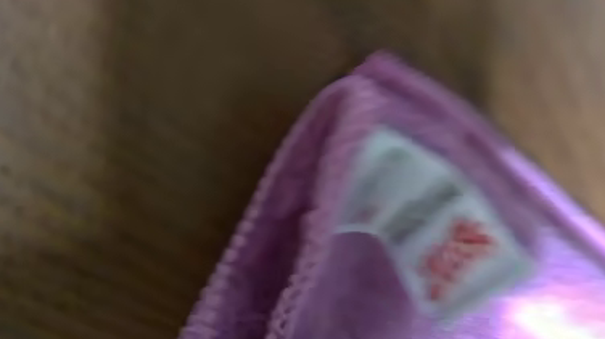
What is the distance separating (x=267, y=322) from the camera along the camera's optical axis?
98mm

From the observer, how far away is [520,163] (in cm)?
13.5

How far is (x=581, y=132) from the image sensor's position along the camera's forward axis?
152 mm

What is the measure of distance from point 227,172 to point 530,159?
8.8 centimetres

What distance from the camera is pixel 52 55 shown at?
7.8cm

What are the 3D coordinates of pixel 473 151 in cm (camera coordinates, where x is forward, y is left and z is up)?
(11.9, -3.9, 0.4)

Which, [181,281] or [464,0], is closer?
[181,281]

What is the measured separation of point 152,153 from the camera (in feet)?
0.289

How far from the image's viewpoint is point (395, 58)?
0.110m

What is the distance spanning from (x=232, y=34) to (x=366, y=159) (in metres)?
0.034

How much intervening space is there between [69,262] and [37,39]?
0.035 m

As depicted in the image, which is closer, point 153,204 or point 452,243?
point 153,204

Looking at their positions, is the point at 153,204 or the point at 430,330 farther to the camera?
the point at 430,330

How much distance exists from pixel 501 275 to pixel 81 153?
0.100 meters

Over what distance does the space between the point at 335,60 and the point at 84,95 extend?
47mm

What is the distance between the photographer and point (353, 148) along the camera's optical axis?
0.100m

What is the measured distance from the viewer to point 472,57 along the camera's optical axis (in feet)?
0.402

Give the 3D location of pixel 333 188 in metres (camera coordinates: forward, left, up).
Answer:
(0.100, -0.006, -0.004)

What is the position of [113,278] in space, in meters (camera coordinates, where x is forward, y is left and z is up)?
(0.089, 0.032, -0.019)

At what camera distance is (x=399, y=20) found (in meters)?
0.110

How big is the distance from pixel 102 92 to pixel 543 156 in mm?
117
